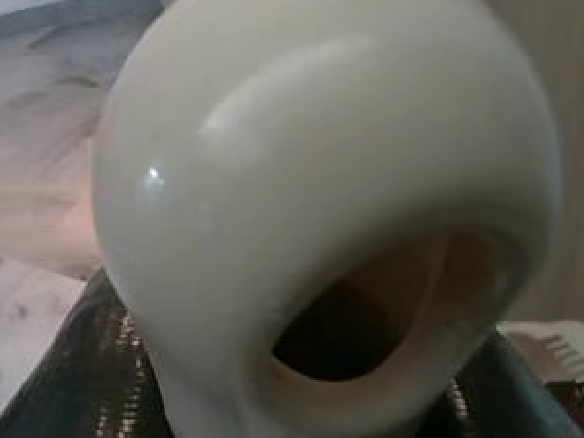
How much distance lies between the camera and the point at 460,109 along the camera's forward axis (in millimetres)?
62

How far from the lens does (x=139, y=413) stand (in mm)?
64

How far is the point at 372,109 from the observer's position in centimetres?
5.9

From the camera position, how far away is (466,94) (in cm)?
6.3

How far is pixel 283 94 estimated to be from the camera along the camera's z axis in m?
0.060
